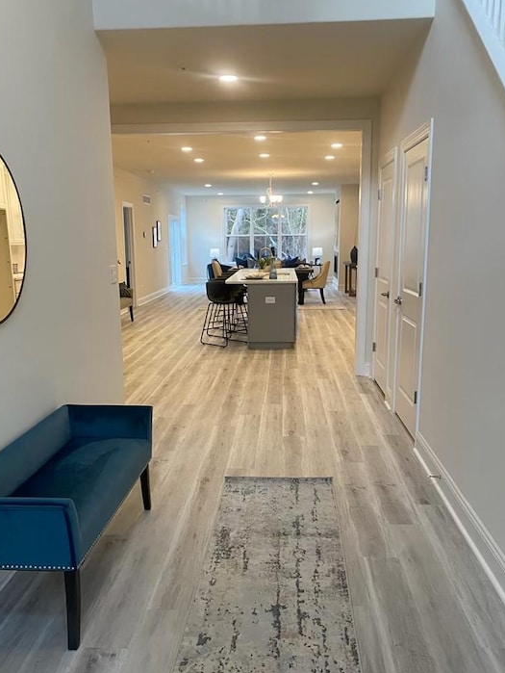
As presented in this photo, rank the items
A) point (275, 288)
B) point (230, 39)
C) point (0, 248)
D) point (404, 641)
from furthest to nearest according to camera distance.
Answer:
point (275, 288), point (230, 39), point (0, 248), point (404, 641)

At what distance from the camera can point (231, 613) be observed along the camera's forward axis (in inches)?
84.8

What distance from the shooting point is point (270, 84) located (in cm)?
501

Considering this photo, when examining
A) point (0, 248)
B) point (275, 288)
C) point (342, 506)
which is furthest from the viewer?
point (275, 288)

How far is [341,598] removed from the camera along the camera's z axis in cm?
226

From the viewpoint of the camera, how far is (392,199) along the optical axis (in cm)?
482

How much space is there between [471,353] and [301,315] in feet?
26.4

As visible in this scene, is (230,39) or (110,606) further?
(230,39)

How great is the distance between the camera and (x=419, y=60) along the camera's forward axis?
3.91 meters

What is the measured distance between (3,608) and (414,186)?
141 inches

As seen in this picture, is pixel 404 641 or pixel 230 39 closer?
pixel 404 641

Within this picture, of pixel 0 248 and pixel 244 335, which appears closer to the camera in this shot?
pixel 0 248

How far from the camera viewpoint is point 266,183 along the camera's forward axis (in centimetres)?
1421

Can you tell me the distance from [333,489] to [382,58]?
3199mm

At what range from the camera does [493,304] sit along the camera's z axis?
248 cm

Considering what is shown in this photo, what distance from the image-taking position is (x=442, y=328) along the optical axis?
3273 mm

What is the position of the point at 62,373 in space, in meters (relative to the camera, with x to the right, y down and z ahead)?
(-1.05, 0.20, 3.07)

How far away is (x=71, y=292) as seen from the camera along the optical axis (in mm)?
3239

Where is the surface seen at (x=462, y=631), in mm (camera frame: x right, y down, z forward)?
(776, 1090, 2052)

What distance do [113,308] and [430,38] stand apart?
272cm

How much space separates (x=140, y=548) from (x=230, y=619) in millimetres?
687

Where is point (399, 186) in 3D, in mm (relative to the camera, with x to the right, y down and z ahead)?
(1178, -1199, 4606)

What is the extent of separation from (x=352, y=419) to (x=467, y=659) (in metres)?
2.69
